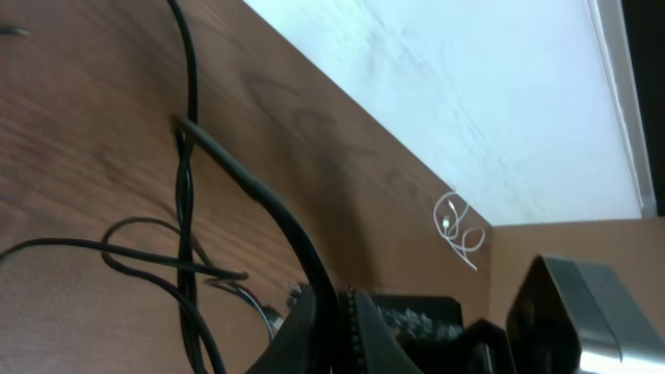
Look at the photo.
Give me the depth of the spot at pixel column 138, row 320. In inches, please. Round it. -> That's 13 in.
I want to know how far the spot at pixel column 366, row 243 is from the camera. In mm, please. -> 593 mm or so.
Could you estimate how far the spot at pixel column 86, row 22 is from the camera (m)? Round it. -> Maybe 0.32 m.
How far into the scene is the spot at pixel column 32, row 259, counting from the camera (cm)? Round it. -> About 28 cm.
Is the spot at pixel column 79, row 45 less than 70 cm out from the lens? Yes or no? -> Yes.
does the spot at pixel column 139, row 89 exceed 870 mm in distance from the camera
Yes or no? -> No.
